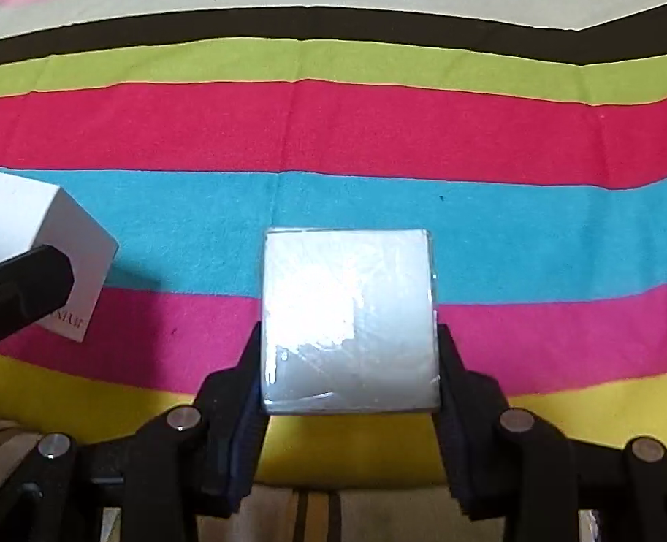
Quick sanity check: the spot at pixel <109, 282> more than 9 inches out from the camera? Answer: no
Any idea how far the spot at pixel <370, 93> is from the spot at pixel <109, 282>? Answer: around 6.5 inches
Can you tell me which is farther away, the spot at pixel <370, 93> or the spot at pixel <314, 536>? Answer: the spot at pixel <370, 93>
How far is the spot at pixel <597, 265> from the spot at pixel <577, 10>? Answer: around 9.1 inches
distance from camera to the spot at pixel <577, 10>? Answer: around 10.7 inches
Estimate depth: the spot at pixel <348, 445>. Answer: around 6.0 inches
